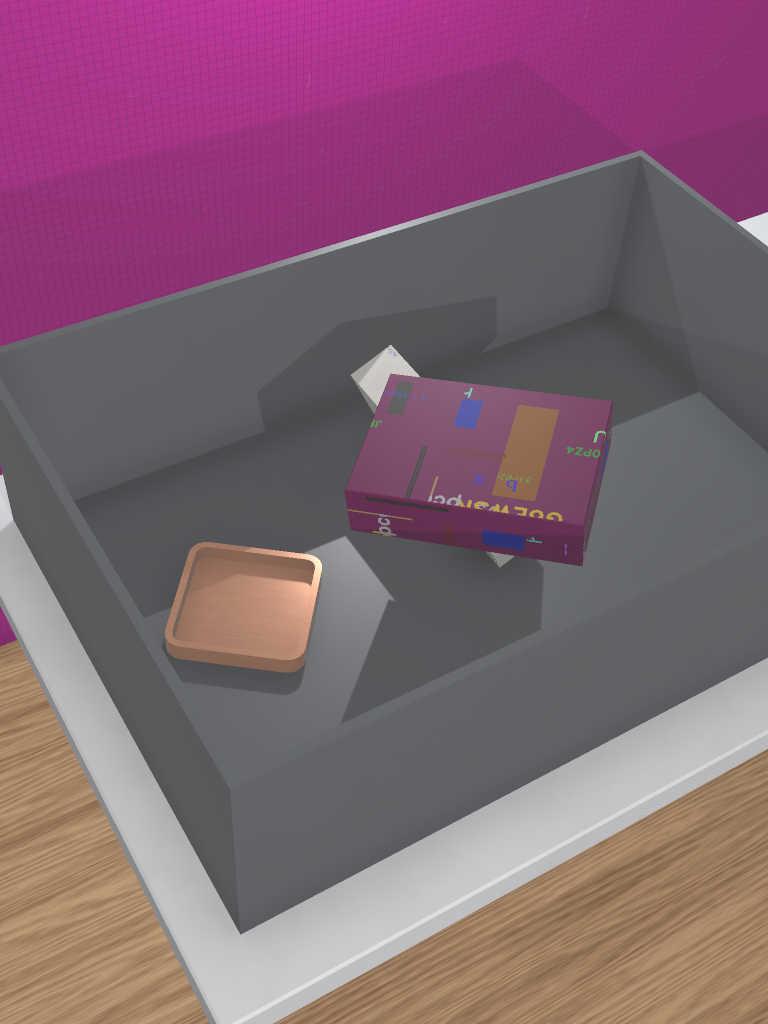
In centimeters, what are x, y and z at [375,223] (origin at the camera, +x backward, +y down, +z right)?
(-154.9, -34.5, -1.0)

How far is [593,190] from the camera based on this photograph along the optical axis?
1.128 meters

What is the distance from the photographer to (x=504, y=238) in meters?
1.108

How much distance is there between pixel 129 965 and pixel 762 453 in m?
0.863

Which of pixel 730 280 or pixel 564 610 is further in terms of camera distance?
pixel 730 280

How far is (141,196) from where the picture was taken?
135.0 centimetres

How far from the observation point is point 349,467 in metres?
1.085

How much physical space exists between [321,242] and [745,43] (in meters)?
0.637

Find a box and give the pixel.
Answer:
[482,468]

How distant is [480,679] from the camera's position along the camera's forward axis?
29.44 inches

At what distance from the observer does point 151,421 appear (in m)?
1.030

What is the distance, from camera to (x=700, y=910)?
1485 mm

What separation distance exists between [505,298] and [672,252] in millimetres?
151

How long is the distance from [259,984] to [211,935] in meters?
0.044

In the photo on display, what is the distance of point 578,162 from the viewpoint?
5.463ft

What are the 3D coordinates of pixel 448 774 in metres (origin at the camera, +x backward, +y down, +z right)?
(-0.809, 0.164, 0.040)

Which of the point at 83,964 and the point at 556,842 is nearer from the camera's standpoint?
the point at 556,842

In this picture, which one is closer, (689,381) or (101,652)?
(101,652)
